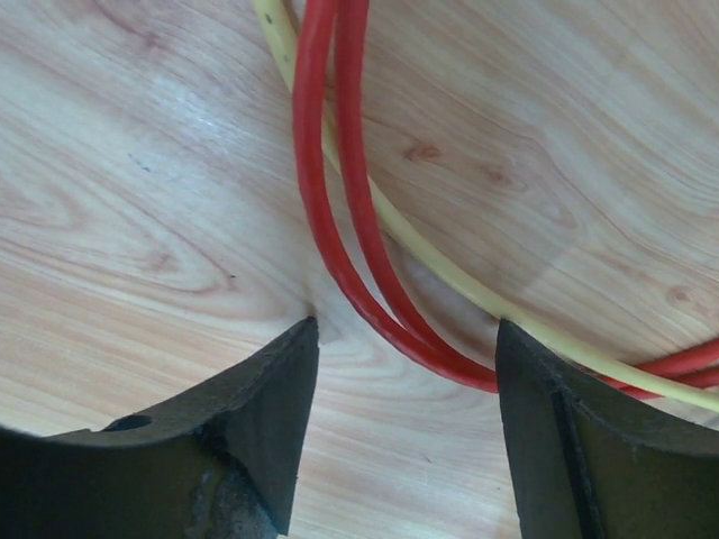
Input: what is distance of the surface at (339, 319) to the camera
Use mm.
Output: 152 millimetres
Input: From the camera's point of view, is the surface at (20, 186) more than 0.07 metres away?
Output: Yes
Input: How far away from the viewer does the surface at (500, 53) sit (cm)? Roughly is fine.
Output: 11 centimetres
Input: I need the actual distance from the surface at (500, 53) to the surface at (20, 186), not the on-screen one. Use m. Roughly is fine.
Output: 0.12 metres
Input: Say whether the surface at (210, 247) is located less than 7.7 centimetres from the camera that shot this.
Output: No
